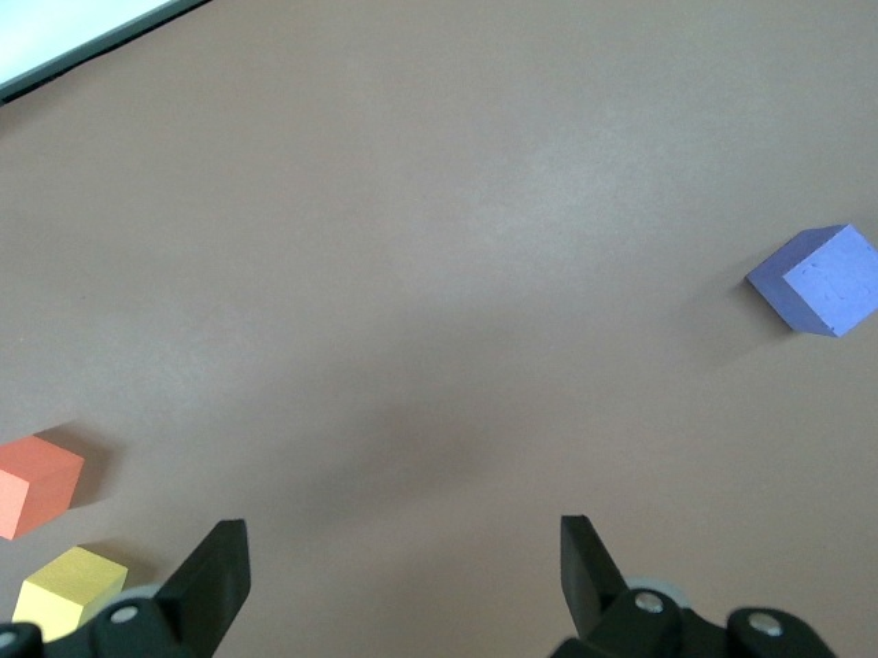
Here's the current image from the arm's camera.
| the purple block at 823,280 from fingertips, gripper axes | right by 289 mm, up by 71 mm and forward by 224 mm |
